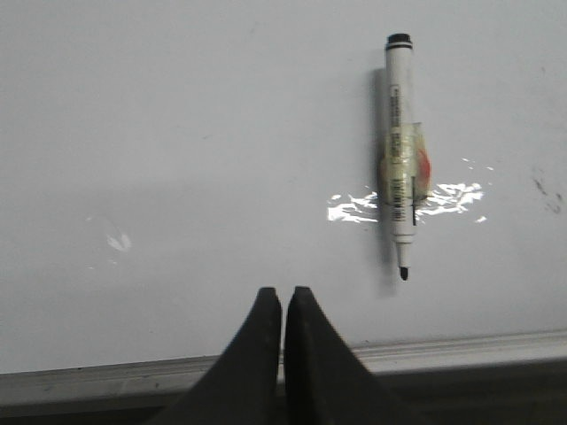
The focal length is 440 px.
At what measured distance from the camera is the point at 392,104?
241 mm

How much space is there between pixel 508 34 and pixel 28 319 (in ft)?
1.104

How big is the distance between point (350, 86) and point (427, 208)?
8.8 centimetres

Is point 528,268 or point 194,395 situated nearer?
point 194,395

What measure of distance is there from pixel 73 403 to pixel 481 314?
9.65 inches

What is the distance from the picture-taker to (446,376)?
26.2cm

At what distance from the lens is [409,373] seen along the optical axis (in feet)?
0.857

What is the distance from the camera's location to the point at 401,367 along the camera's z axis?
0.261 metres

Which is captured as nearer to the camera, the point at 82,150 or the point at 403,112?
the point at 403,112

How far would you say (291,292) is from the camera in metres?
0.268

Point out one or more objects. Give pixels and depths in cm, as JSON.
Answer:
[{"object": "whiteboard", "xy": [177, 159], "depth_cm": 26.5}, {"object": "uncapped white marker", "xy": [400, 159], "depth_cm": 23.6}]

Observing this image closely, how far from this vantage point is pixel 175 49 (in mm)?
262

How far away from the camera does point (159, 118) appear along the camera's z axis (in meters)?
0.264

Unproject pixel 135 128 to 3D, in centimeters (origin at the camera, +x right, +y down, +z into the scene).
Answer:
(-9.0, -4.0, 26.4)

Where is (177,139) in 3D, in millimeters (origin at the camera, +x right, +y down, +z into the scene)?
(-64, -33, 264)

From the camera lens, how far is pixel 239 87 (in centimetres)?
26.3

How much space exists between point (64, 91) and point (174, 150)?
74 mm
